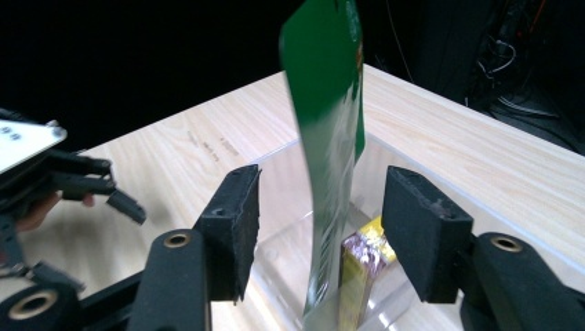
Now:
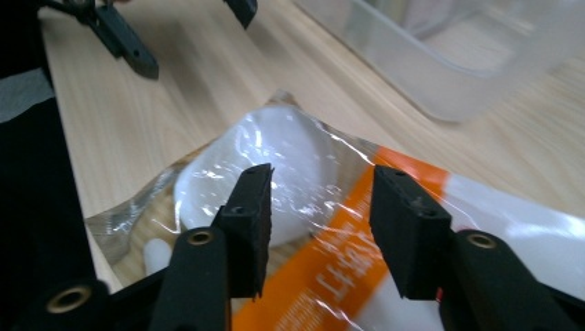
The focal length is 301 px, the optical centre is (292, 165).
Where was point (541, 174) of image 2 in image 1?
out of view
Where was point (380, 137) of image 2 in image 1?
out of view
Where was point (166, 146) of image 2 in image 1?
out of view
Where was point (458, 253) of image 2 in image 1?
on the gripper
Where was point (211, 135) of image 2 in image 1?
out of view
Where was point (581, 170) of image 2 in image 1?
out of view
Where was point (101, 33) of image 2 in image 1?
moved
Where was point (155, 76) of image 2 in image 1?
moved
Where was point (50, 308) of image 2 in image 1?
on the gripper
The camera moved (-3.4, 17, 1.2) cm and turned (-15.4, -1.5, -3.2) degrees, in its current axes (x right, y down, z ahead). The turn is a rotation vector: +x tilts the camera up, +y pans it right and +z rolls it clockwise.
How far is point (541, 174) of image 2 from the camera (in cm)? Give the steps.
Match in image 1: out of view, so can't triangulate
Estimated depth ~ 17.6 cm
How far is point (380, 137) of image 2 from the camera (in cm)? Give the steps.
Match in image 1: out of view, so can't triangulate
Estimated depth ~ 20.0 cm
